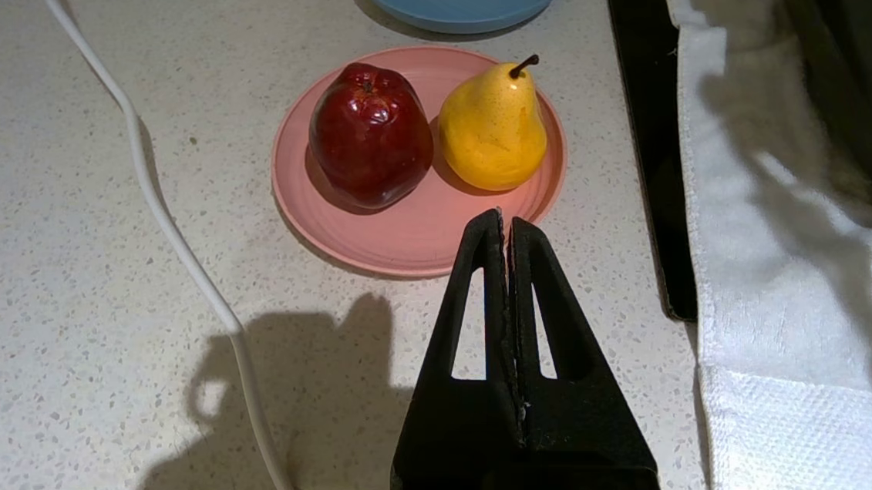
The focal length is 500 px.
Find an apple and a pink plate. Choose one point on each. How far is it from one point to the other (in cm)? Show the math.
Apple: at (368, 132), depth ≈ 26.7 cm
Pink plate: at (412, 238), depth ≈ 31.6 cm
Difference across the image ≈ 5.8 cm
Depth difference = 31.6 - 26.7 = 4.9 cm
Straight-line distance = sqrt(difference across the image^2 + depth difference^2) = sqrt(5.8^2 + 4.9^2) = 7.6 cm
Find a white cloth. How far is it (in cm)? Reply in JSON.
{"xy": [804, 313], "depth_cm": 29.4}
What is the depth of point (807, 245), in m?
0.32
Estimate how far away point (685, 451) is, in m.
0.27
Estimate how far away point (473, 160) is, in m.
0.30
